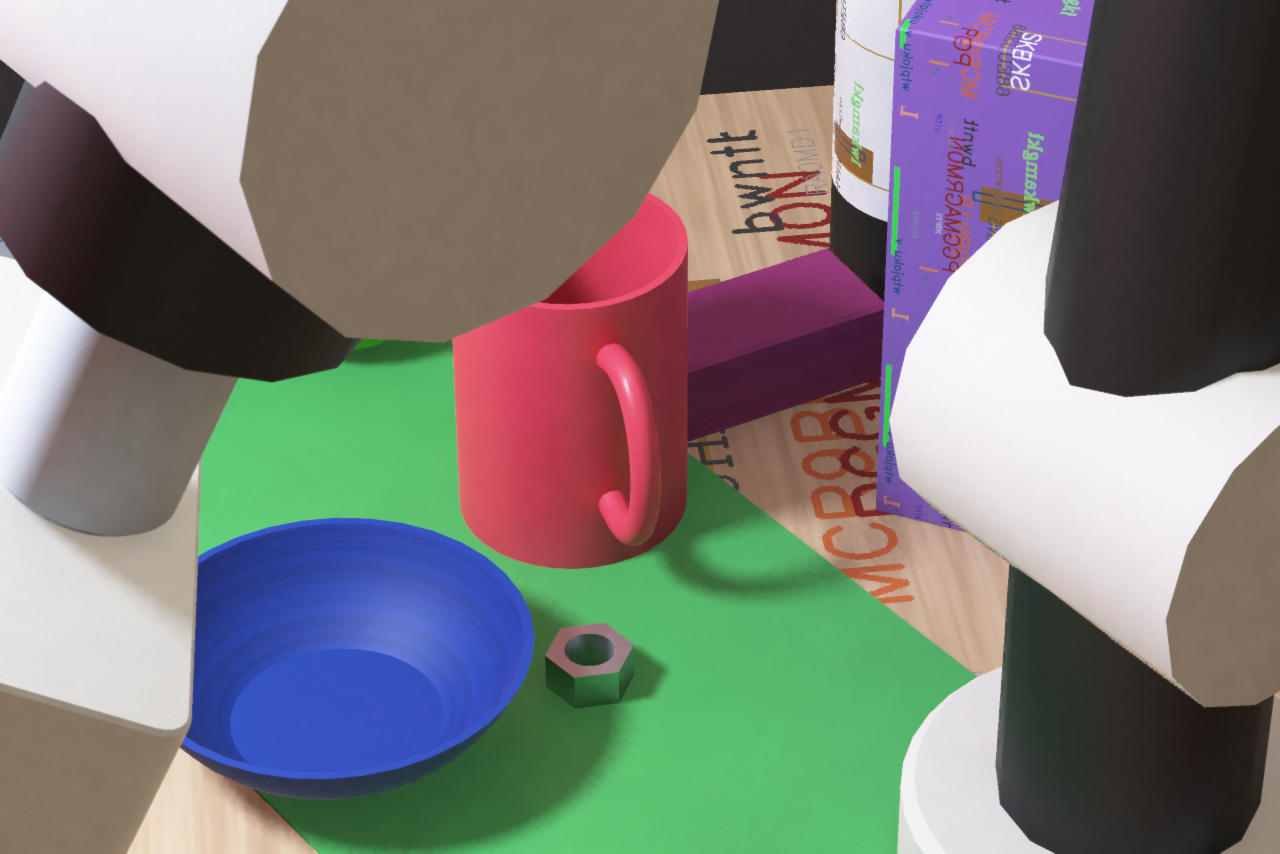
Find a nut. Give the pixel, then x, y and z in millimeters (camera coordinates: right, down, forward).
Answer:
[589, 679], at (-16, 82, 1214)

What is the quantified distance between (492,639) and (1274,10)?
0.385 metres

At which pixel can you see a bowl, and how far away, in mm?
(349,656), 1236 mm

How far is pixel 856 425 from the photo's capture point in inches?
53.00

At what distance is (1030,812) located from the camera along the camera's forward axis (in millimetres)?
1112

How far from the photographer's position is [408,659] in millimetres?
1234

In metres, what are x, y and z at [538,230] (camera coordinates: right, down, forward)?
(-0.019, -0.036, 0.691)

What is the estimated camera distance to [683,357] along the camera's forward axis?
126.2 centimetres

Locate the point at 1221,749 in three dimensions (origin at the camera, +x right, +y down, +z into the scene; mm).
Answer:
(169, 94, 1084)

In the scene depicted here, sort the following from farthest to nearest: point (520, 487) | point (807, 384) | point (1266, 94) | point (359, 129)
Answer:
point (807, 384) → point (520, 487) → point (1266, 94) → point (359, 129)

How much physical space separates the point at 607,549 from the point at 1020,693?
0.221m

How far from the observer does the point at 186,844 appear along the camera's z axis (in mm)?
1171

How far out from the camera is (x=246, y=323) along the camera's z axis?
702 millimetres

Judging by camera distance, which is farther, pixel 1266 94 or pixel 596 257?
pixel 596 257

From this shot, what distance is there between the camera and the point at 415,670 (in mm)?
1230

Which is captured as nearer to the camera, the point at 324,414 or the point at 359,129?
the point at 359,129

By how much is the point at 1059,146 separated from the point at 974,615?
6.67 inches

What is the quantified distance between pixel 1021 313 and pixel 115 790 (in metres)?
0.393

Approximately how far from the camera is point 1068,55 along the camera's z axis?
3.853 feet
